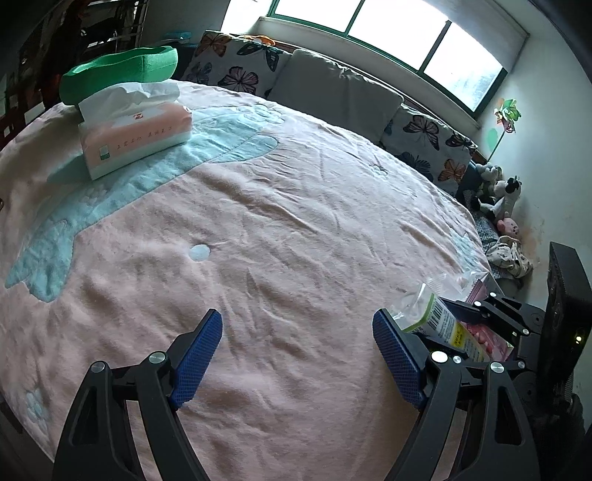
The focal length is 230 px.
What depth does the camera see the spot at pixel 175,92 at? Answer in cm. About 22.8 centimeters from the camera.
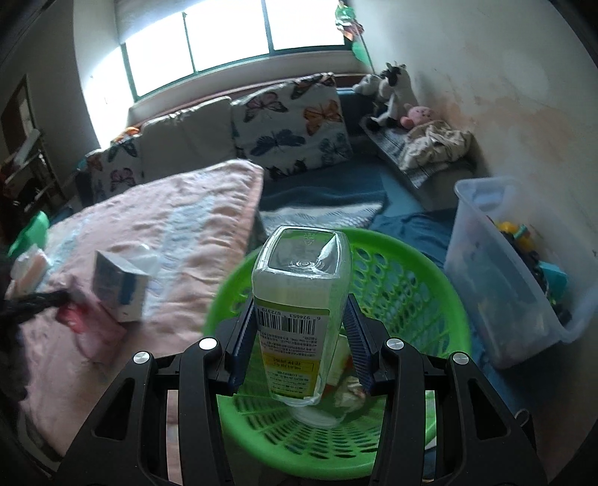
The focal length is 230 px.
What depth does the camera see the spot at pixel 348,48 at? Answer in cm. About 142.8 centimeters from the camera.
